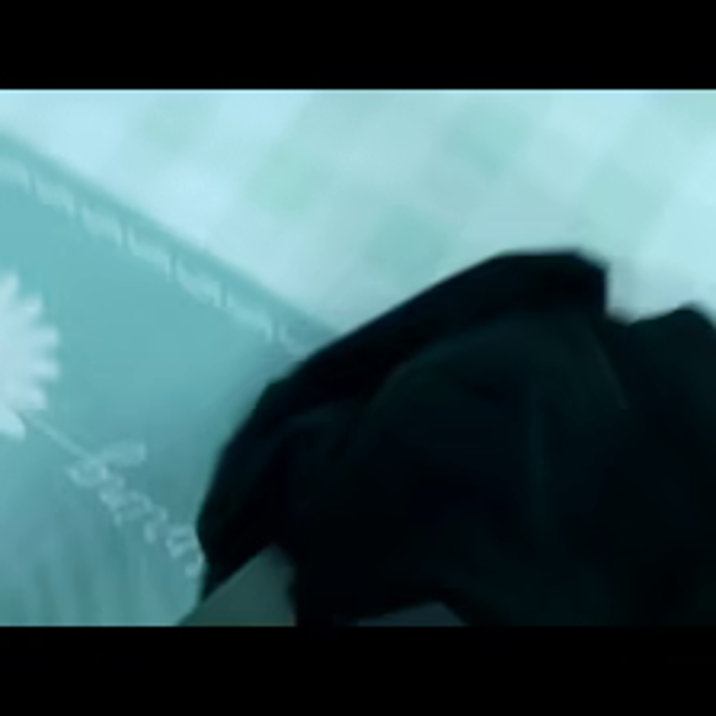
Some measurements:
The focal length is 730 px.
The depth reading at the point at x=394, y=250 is 37.7 centimetres.
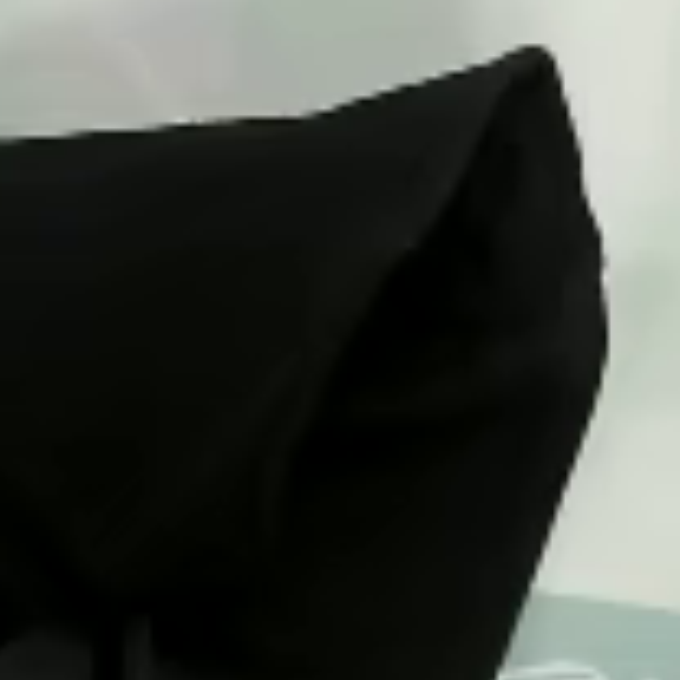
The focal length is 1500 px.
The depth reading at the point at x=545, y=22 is 28.4 centimetres.
